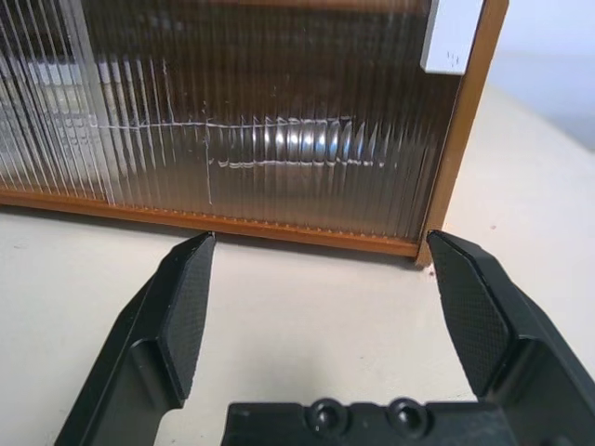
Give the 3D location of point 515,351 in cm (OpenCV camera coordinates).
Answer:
(4.2, 2.4, 6.8)

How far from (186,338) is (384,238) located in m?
0.170

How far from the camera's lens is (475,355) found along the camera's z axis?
0.259ft

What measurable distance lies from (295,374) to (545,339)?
12.7 centimetres

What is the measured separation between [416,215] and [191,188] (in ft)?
0.454

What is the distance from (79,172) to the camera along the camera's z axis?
0.234 m

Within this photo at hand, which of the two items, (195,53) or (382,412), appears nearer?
(382,412)

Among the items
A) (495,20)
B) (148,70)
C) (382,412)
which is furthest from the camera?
(148,70)

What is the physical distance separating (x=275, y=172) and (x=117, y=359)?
162 mm

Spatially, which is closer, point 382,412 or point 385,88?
point 382,412

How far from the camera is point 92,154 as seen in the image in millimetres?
226

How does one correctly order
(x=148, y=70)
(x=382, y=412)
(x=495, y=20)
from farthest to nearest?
1. (x=148, y=70)
2. (x=495, y=20)
3. (x=382, y=412)

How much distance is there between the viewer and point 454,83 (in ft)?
0.557

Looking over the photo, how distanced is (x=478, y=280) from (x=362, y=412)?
0.038 metres

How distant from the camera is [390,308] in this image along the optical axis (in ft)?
0.670

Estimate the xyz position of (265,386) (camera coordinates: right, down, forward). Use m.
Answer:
(-0.012, 0.076, 0.167)

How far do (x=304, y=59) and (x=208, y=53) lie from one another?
49 mm

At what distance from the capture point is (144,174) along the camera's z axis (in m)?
0.228

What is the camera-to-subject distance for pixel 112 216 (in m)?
0.247

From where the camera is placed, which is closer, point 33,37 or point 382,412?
point 382,412

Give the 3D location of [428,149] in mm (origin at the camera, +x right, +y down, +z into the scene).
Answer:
(71, -39, 191)

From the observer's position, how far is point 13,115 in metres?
0.218

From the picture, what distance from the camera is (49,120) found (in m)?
0.217
